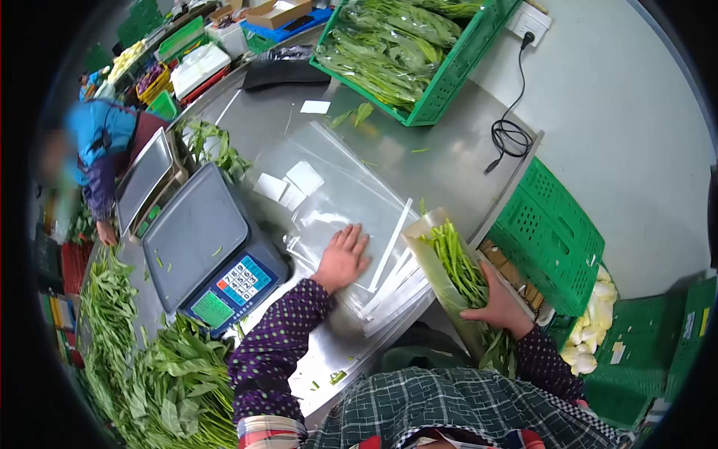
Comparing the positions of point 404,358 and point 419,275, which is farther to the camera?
point 419,275

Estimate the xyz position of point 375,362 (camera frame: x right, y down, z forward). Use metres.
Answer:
(-0.005, 0.295, 0.403)

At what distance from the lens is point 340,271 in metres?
0.458

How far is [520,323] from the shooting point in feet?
1.061

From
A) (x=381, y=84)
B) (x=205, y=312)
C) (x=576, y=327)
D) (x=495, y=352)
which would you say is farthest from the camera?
(x=576, y=327)

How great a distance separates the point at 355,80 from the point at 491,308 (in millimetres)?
629

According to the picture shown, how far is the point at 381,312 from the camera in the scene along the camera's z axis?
50.1 cm

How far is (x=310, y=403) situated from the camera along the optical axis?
16.75 inches

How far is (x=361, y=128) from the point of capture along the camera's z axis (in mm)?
666

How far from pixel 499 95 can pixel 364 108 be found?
564 mm

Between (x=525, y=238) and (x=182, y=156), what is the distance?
1.267 meters

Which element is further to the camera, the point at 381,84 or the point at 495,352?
the point at 381,84

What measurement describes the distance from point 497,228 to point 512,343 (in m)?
0.452

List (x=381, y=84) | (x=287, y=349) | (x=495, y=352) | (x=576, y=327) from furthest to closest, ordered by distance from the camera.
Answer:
(x=576, y=327) > (x=381, y=84) > (x=495, y=352) > (x=287, y=349)

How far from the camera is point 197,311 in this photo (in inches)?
15.39

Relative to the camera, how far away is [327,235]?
1.791 feet

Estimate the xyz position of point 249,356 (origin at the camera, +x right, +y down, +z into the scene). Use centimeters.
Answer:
(-18.4, 19.8, 24.5)

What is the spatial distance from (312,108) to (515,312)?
77.5cm

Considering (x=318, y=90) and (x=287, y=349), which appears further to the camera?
(x=318, y=90)

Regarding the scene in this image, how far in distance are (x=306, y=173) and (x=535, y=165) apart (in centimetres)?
89.9

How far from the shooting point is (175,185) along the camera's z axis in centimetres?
49.9

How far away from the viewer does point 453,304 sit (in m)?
0.423

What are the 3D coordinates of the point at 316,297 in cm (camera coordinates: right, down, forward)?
(-11.3, 14.5, 39.1)
